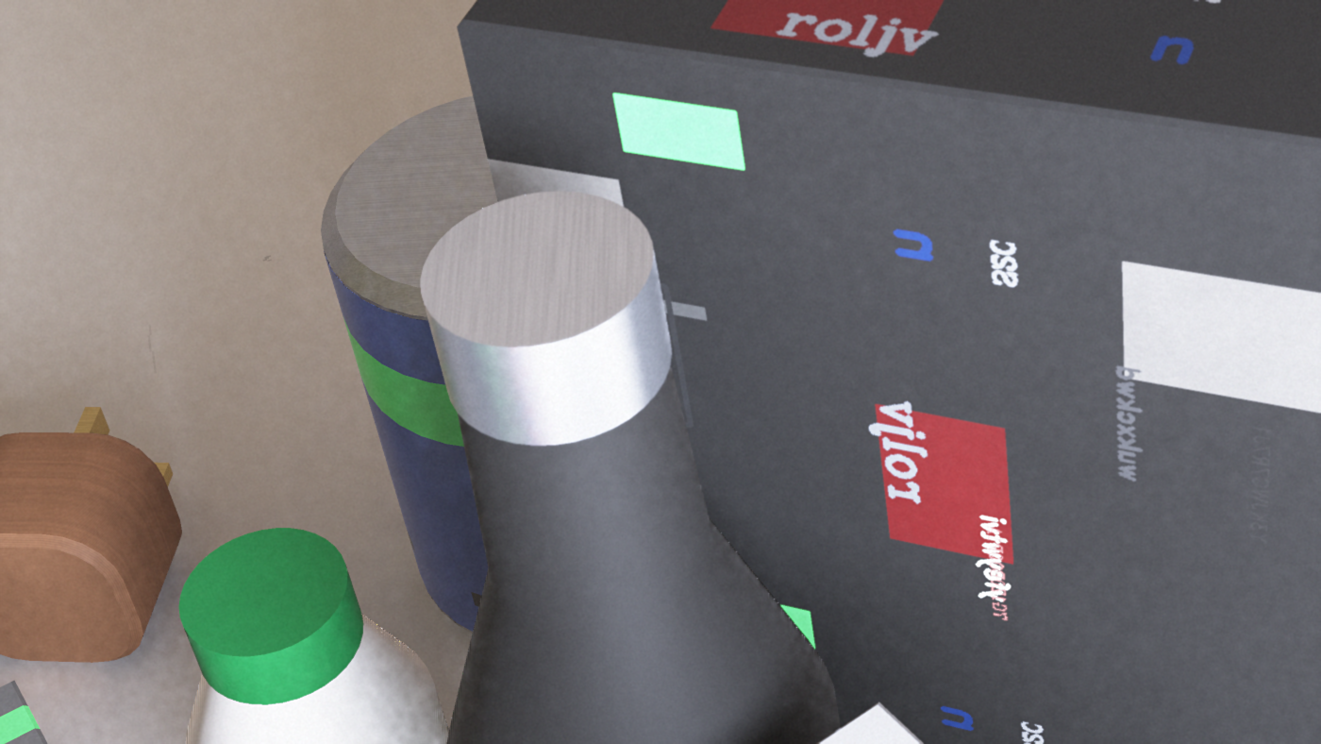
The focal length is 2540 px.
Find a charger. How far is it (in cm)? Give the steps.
Position in the image: (81, 543)
Opposite edges: (91, 407), (91, 662)
Apparent size = 662 − 407 = 255 px
Physical size ≈ 6.2 cm
Depth = focal length × physical size / apparent size = 2540 × 6.2 / 255 = 61.8 cm
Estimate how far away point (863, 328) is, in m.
0.354
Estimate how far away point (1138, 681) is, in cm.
38.3
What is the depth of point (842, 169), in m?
0.335
